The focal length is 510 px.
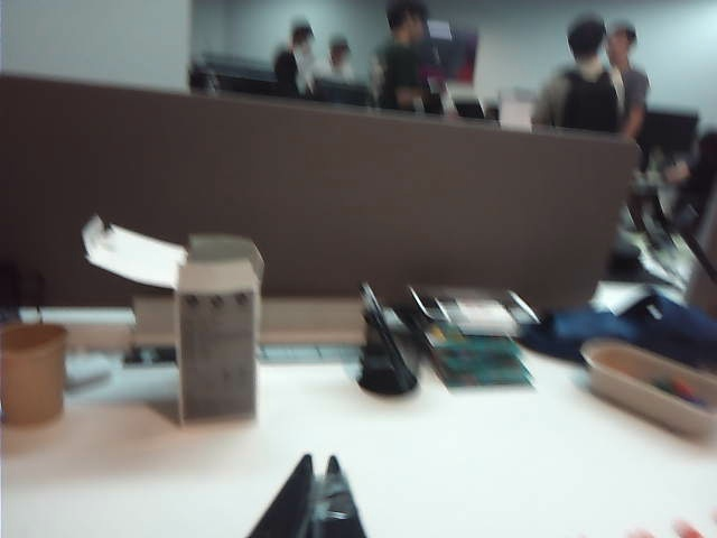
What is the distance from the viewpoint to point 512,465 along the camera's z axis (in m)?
0.541

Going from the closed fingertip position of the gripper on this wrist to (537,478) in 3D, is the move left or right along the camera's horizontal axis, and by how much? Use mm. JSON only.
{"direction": "right", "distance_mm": 184}

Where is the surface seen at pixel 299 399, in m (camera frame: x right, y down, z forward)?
(-0.083, 0.156, 0.615)

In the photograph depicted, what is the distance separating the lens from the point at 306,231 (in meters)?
0.762

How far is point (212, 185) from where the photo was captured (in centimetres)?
70.8

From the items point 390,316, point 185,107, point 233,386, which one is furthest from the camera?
point 390,316

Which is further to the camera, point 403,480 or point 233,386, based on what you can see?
point 233,386

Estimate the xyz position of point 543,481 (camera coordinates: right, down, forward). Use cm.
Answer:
(18.0, 21.6, 52.3)

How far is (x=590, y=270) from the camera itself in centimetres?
90.8

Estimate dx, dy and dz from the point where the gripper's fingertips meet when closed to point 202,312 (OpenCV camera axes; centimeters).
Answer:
(-15.3, 0.3, 40.4)

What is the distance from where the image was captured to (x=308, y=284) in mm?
795

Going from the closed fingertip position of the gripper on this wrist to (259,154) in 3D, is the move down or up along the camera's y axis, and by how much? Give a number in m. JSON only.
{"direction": "up", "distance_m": 0.199}

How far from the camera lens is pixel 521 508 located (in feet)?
1.591

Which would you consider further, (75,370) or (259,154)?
(259,154)

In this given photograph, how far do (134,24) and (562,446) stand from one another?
4.216 feet

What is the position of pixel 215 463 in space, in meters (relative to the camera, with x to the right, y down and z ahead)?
(-0.149, 0.188, 0.499)

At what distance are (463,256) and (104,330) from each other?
0.550 m

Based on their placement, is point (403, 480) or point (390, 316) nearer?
point (403, 480)

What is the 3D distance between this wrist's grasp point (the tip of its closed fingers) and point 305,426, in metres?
0.494

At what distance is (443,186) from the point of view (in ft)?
2.566

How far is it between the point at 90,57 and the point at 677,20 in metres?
4.049

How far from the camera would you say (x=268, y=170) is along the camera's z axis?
0.716m

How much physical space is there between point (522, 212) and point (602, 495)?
0.452 meters

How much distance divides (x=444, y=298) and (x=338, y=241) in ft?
0.606

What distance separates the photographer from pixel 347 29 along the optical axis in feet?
13.241

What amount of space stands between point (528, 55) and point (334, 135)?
387.4 cm

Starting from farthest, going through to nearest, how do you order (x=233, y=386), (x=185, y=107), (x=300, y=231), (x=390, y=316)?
(x=390, y=316), (x=300, y=231), (x=185, y=107), (x=233, y=386)
